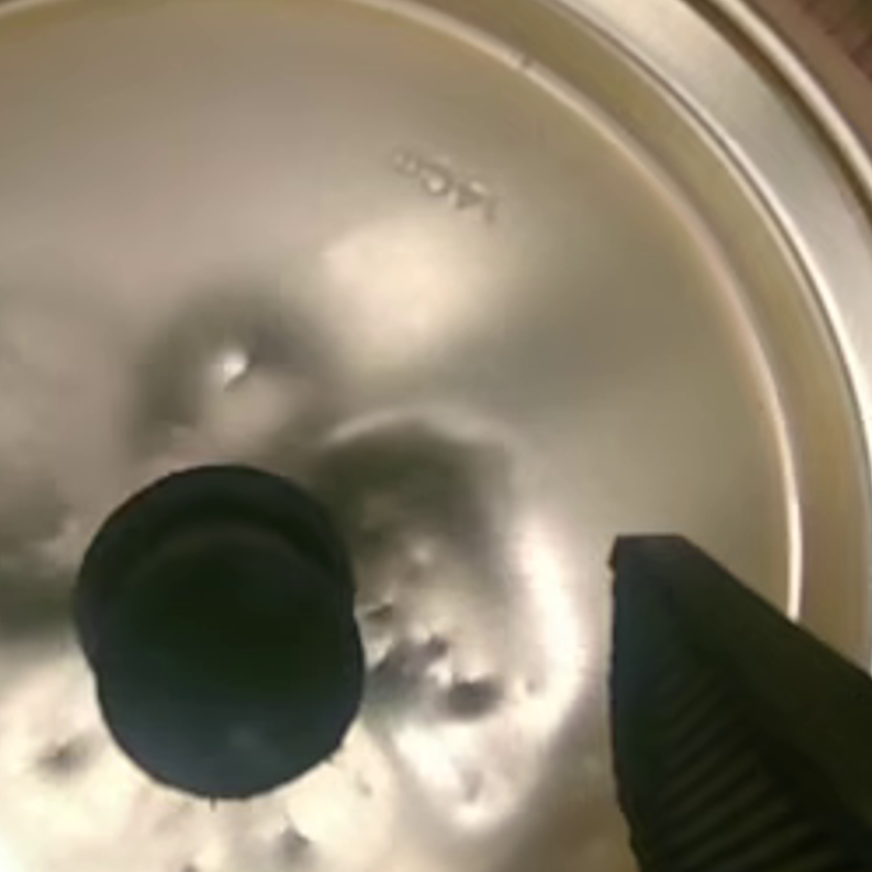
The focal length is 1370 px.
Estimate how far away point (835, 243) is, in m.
0.157
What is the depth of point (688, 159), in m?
0.155
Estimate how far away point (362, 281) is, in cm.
14.7
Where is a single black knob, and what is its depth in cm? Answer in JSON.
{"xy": [222, 628], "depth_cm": 11.8}
